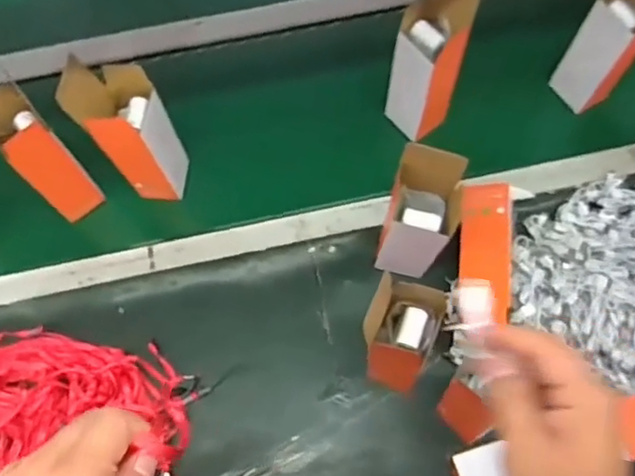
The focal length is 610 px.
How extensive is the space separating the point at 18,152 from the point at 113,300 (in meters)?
0.219

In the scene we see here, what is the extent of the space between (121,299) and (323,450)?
0.326m

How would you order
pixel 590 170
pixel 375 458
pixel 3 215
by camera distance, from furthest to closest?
1. pixel 3 215
2. pixel 590 170
3. pixel 375 458

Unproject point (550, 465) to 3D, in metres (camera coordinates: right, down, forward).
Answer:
(0.131, 0.128, 0.333)

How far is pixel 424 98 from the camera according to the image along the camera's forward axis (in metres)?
0.763

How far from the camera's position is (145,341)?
0.785 metres

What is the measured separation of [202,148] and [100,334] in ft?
1.127

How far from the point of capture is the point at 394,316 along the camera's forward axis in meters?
0.629

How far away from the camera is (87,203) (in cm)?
82.8

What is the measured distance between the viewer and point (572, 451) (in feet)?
1.084

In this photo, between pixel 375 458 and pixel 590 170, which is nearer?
pixel 375 458

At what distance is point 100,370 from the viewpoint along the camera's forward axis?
0.736 metres

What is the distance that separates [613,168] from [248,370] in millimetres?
566

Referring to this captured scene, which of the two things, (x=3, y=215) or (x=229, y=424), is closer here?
(x=229, y=424)

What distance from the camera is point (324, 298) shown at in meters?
0.783

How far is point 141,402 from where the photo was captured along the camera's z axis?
2.416ft

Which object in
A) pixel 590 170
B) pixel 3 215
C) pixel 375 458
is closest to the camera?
pixel 375 458

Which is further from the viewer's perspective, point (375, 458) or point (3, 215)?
point (3, 215)

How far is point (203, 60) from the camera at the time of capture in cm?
93.8

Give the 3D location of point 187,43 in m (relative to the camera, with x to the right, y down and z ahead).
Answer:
(-0.193, -0.286, 0.919)

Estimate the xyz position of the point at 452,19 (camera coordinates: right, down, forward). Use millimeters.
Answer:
(153, -247, 706)

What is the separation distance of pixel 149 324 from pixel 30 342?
151 mm
